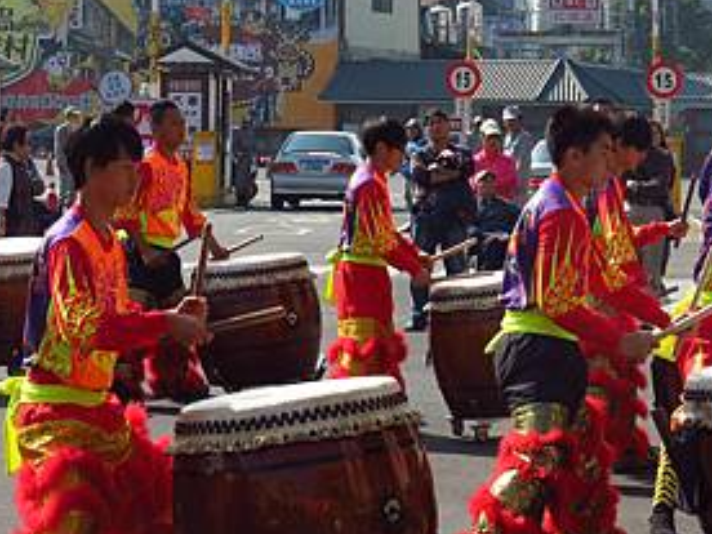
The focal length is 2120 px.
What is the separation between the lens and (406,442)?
6066mm

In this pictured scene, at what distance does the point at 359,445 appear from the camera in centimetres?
592

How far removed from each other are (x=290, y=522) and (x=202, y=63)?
27.1m

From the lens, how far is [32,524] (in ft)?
20.0

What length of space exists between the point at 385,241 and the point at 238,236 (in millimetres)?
17077

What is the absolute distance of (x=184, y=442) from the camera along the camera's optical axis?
6010 millimetres

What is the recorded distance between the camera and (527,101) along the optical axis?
60942 mm

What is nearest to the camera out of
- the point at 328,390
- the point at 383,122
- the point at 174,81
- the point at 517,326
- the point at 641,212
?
the point at 328,390

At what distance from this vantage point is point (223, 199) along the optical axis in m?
35.6

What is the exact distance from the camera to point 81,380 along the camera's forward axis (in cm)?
624

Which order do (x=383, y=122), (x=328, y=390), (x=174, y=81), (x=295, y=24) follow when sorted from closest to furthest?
(x=328, y=390), (x=383, y=122), (x=174, y=81), (x=295, y=24)

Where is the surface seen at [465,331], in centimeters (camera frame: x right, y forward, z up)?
(53, 1041, -31)

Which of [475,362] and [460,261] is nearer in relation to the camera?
[475,362]

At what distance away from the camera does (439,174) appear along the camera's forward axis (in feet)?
52.3

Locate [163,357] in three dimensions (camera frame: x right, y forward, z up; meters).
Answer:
(-1.06, 11.69, -0.50)

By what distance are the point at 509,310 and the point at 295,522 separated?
5.76 ft

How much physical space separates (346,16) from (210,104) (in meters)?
30.5

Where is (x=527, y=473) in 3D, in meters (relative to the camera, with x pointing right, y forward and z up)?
(0.57, 7.16, -0.69)

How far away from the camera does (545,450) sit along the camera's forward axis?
7177mm

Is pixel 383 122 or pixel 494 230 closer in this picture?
pixel 383 122

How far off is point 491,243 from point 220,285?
4.50m

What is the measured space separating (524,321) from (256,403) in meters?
1.60

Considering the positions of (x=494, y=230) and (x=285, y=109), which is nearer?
(x=494, y=230)
